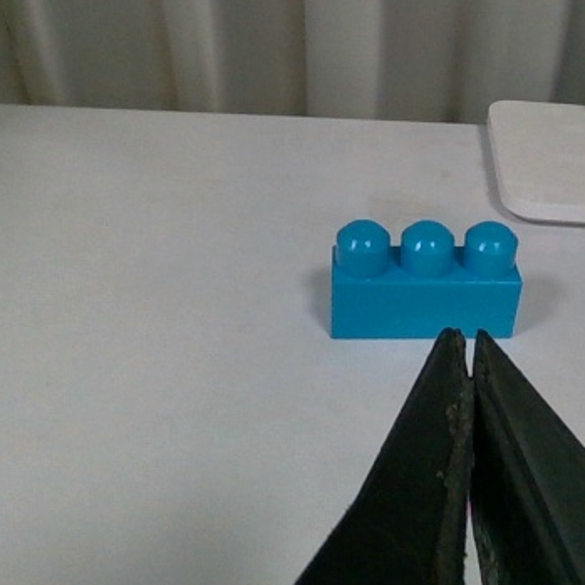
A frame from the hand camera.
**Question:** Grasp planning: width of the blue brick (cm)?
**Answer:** Around 6.4 centimeters across.

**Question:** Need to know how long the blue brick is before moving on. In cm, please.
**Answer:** close to 9.5 centimeters

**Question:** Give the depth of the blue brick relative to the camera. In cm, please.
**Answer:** The camera is 33.6 centimeters from the blue brick.

